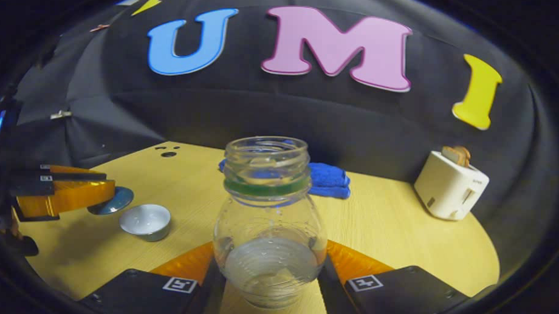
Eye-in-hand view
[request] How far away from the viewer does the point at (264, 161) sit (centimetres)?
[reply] Close to 7.9 centimetres.
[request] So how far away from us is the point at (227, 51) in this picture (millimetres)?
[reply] It's 396 millimetres away.
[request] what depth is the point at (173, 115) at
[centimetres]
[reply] I'd say 55.4 centimetres.
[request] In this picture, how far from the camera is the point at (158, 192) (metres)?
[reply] The depth is 0.344 metres.
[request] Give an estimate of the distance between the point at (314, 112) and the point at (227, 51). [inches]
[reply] Estimated: 12.2 inches.
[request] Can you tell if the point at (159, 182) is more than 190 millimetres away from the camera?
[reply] yes
